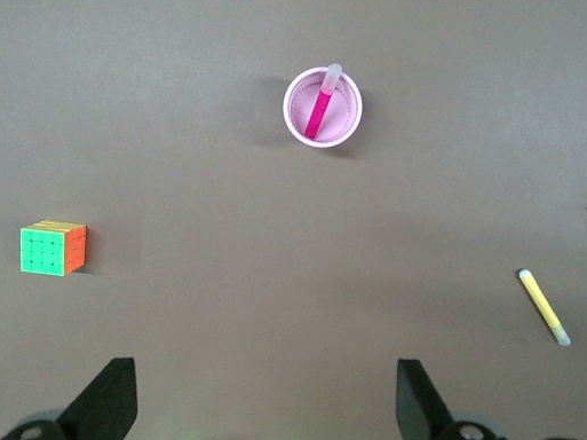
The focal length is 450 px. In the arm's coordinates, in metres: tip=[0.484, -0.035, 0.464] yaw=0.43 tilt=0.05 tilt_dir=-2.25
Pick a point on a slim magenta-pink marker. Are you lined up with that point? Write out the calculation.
Slim magenta-pink marker: pixel (320, 110)
Where the gripper would land: (302, 225)
Gap right in the image ≈ 0.028 m
Gap up in the image ≈ 0.150 m
Image right, in the arm's axes = (cos(yaw), sin(yaw)) = (cos(0.43), sin(0.43)) = (0.909, 0.417)
Image up, in the arm's axes = (-sin(yaw), cos(yaw)) = (-0.417, 0.909)
Move = gap right × image right + gap up × image up = 0.028 × (0.909, 0.417) + 0.150 × (-0.417, 0.909) = (-0.037, 0.148) m
New position = tip + move = (0.484, -0.035) + (-0.037, 0.148) = (0.447, 0.113) m
Distance to move = √((-0.037)² + 0.148²) = 0.153 m
Lined up (within 0.02 m)? 0.153 ≥ 0.02, so no
